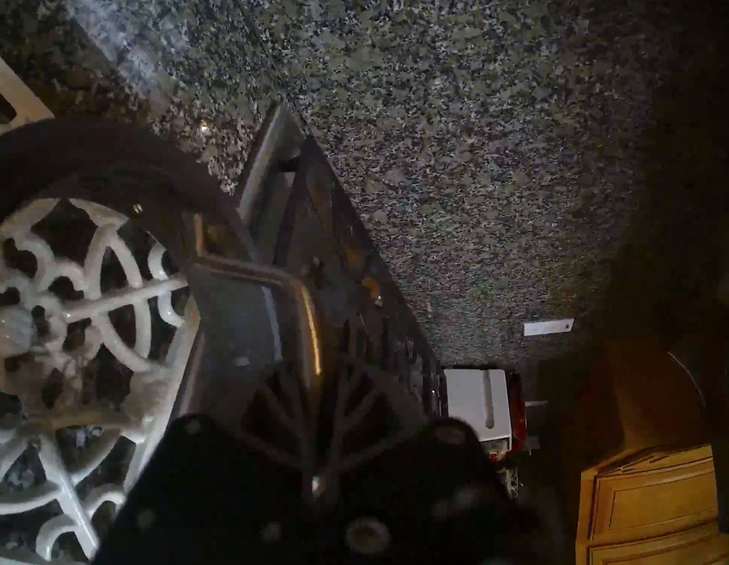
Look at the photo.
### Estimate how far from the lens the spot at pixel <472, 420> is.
106.8 cm.

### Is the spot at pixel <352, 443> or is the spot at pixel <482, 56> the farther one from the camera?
The spot at pixel <482, 56>.

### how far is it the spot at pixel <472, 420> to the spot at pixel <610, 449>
39.1 cm.

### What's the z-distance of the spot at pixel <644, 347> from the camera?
92.4 cm.

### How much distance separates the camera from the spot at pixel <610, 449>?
96.9 cm.

